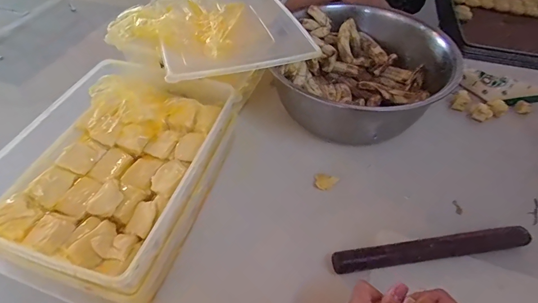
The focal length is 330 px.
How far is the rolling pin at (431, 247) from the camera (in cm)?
48.9
